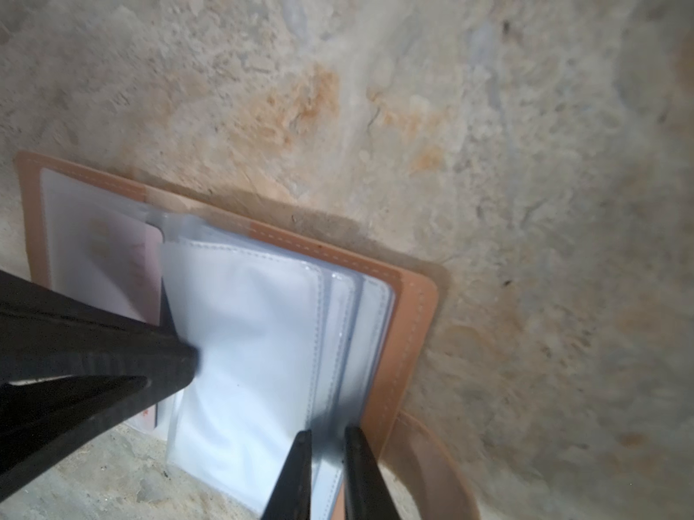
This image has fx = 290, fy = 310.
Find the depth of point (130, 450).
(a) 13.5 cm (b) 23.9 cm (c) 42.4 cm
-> a
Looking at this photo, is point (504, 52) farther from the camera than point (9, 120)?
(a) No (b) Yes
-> a
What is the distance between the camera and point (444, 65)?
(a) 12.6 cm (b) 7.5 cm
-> b
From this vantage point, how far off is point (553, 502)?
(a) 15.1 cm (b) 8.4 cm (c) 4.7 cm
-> b
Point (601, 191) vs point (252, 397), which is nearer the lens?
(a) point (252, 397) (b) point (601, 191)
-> b
